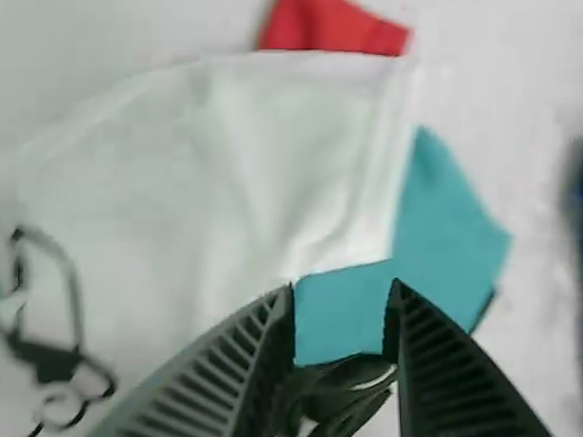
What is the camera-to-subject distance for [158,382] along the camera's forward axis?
3.82 inches

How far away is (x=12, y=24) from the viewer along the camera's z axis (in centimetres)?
33.7

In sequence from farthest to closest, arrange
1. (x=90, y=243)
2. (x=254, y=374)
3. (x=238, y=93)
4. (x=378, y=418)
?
(x=378, y=418), (x=238, y=93), (x=90, y=243), (x=254, y=374)

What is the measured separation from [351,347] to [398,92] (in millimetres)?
112

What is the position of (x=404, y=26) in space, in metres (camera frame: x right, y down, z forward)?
(0.059, -0.100, 0.278)

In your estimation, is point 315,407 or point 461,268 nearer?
point 461,268

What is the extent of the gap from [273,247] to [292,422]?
100 millimetres

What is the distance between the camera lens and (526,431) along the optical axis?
82 millimetres

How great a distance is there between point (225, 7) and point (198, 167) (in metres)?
0.118

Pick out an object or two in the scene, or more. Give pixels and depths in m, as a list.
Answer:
- teal shirt (451, 237): 0.224 m

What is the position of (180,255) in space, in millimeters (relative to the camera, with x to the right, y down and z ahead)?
(-44, 15, 218)

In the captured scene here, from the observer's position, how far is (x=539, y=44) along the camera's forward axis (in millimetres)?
263

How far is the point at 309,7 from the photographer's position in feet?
0.888

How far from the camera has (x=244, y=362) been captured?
4.07 inches

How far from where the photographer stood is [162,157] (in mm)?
240

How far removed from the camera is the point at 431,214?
222 mm

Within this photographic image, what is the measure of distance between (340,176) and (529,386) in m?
0.148

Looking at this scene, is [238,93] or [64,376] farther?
[238,93]
